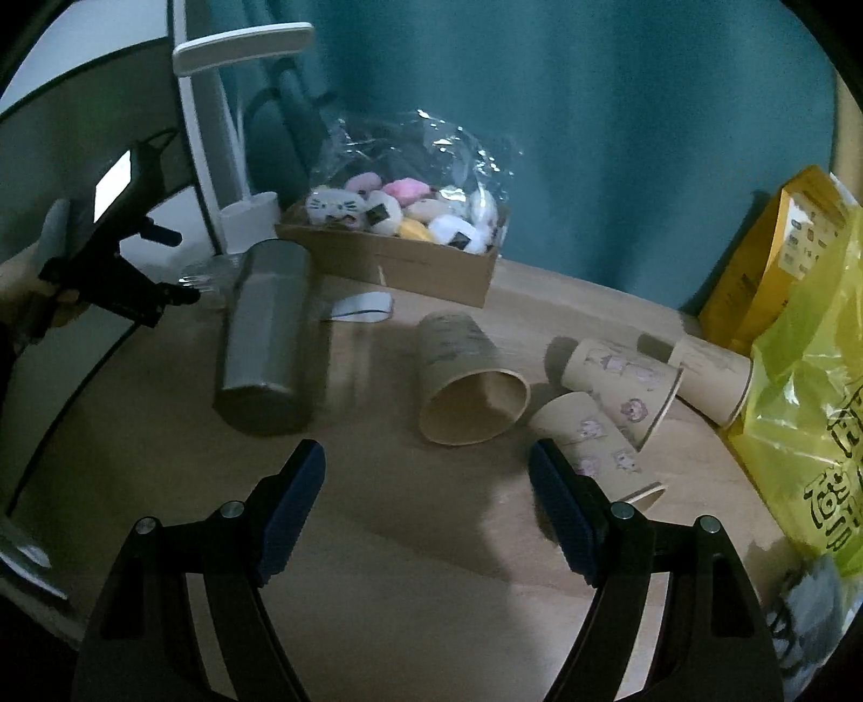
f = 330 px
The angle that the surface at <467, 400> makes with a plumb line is 76 degrees.
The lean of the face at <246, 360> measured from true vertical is 80 degrees.
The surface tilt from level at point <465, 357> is 16 degrees.
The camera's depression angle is 46 degrees.
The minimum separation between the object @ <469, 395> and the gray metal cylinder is 2.7 in.
